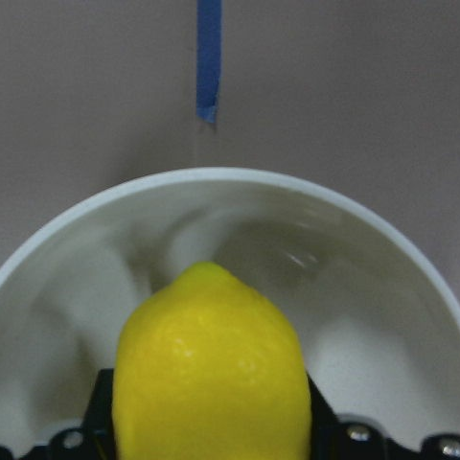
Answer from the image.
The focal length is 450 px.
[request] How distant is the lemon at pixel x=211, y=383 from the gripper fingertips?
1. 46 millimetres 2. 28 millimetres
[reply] 1
